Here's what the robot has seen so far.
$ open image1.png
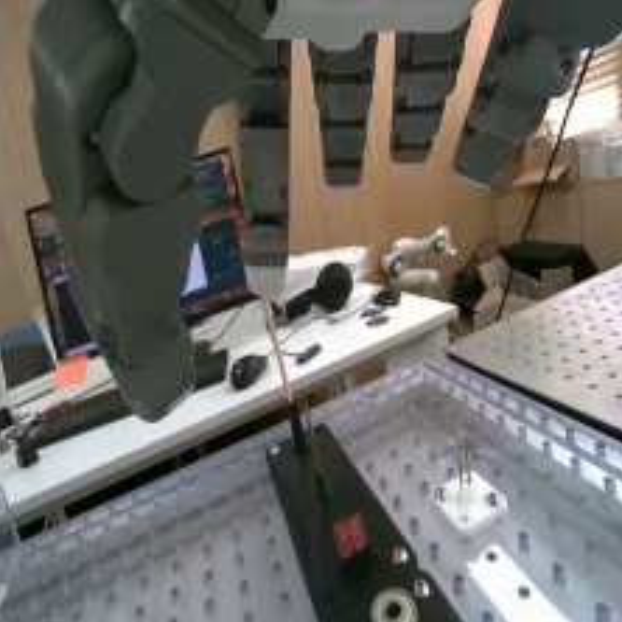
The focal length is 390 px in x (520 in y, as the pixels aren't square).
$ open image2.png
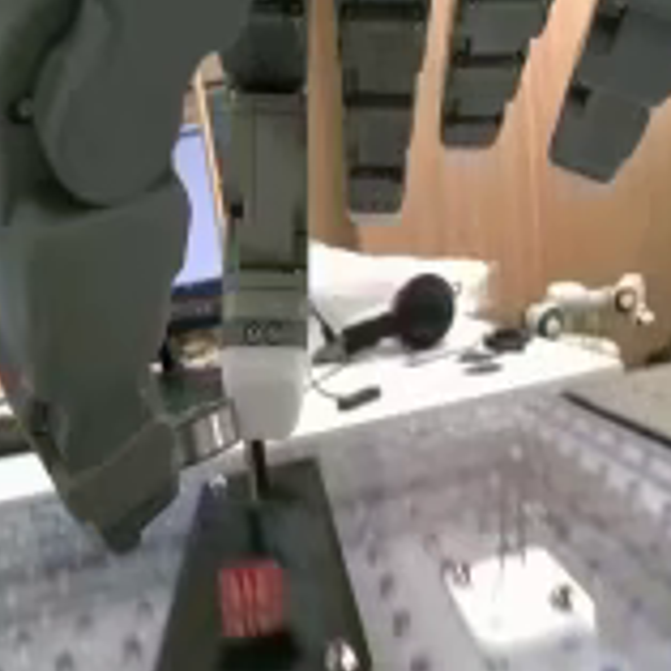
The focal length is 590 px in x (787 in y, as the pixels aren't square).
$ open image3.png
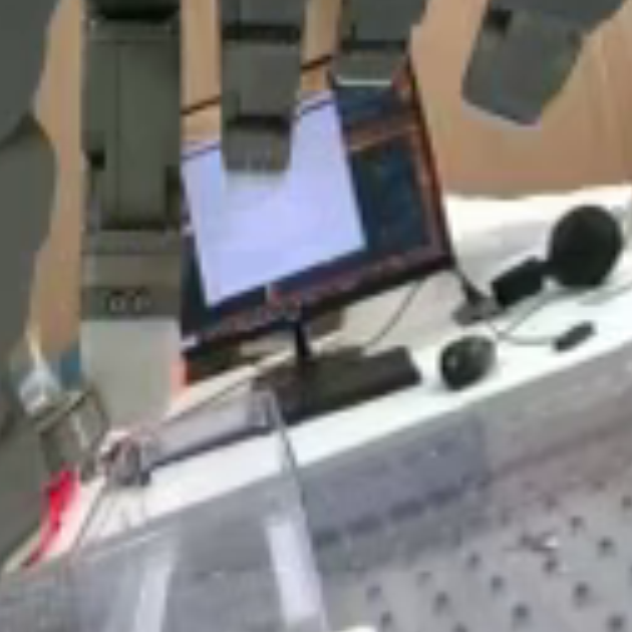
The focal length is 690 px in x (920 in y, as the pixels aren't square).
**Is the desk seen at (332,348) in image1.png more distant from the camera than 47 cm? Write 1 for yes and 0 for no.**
1

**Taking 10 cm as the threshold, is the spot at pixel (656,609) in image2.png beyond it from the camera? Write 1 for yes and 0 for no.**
1

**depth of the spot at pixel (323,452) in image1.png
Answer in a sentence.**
From the look of it, the spot at pixel (323,452) in image1.png is 36.6 cm from the camera.

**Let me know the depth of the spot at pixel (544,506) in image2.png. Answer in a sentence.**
The z-distance from the camera to the spot at pixel (544,506) in image2.png is 25.9 cm.

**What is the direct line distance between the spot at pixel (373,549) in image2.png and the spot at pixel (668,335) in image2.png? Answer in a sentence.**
The spot at pixel (373,549) in image2.png and the spot at pixel (668,335) in image2.png are 302.2 cm apart.

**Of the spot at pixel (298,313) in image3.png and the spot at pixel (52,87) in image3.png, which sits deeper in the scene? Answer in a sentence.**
Of the spot at pixel (298,313) in image3.png and the spot at pixel (52,87) in image3.png, the more distant from the viewpoint is the spot at pixel (52,87) in image3.png.

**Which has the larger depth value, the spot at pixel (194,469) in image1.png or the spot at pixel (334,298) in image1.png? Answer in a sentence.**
Comparing how far the spot at pixel (194,469) in image1.png and the spot at pixel (334,298) in image1.png are from the camera, the farther is the spot at pixel (334,298) in image1.png.

